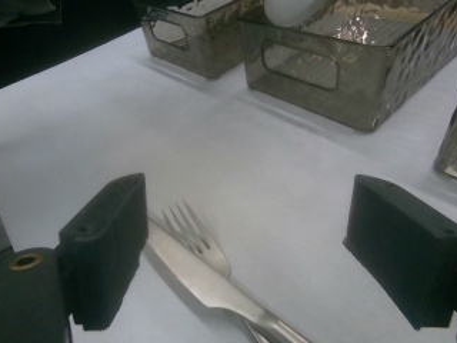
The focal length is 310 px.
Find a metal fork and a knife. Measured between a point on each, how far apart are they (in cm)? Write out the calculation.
Metal fork: pixel (192, 233), depth ≈ 22.4 cm
Knife: pixel (203, 282), depth ≈ 18.3 cm
Difference across the image ≈ 2.3 cm
Depth difference = 22.4 − 18.3 = 4.1 cm
Distance = √(difference across the image² + depth difference²) = √(2.3² + 4.1²) = 4.7 cm
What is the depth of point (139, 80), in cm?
41.1
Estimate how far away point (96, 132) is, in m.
0.342
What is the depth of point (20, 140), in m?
0.357
